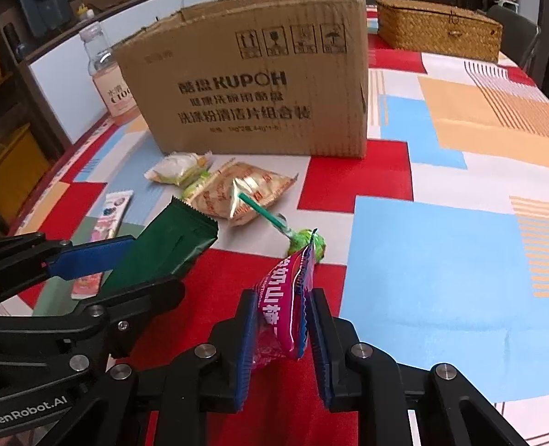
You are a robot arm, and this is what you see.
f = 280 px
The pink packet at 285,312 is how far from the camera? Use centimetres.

9.8 cm

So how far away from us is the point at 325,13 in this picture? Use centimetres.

15.1 cm

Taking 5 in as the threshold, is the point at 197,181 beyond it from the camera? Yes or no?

yes

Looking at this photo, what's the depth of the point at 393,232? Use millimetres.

201 mm

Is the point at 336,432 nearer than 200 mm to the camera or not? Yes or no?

yes

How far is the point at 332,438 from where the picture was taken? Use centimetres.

12.4 cm

